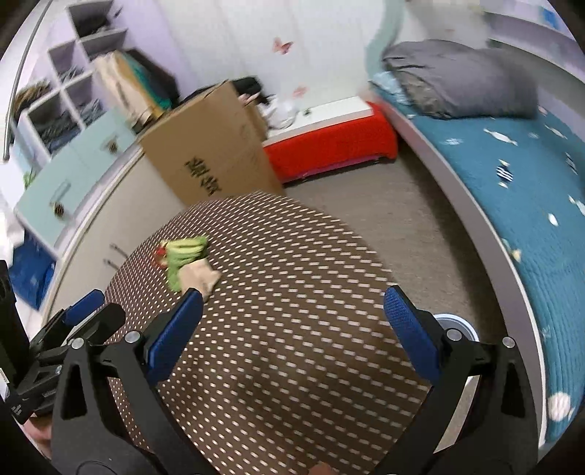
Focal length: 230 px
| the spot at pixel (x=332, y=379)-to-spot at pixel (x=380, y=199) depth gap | 104 centimeters |
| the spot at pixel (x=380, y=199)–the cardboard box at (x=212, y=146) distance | 90 centimeters |
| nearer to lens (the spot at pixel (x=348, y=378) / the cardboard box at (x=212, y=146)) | the spot at pixel (x=348, y=378) |
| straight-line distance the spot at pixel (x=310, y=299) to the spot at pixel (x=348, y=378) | 8 centimeters |
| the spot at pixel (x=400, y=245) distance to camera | 96 centimeters |
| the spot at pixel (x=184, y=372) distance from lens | 19 centimeters |
